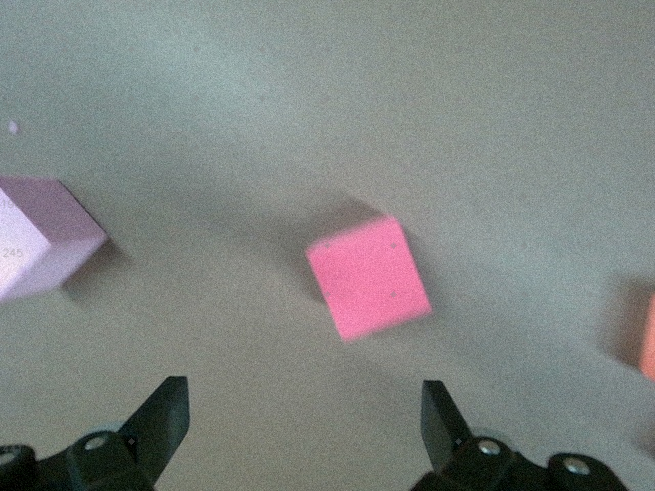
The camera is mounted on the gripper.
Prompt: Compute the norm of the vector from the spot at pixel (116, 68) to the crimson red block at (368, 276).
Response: 244 mm.

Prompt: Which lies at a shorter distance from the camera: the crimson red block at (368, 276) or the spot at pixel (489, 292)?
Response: The crimson red block at (368, 276).

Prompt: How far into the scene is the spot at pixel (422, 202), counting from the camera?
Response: 297 mm.

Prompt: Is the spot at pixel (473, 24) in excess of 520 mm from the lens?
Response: No.

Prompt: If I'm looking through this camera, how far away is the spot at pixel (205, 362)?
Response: 324 mm.

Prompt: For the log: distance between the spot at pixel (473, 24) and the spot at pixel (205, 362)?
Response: 326 mm.

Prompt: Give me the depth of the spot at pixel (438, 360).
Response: 314 mm.

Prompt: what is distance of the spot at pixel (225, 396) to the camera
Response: 328 mm.

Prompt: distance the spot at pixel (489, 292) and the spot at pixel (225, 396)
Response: 229 mm.

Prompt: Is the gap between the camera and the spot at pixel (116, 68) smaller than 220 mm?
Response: No.

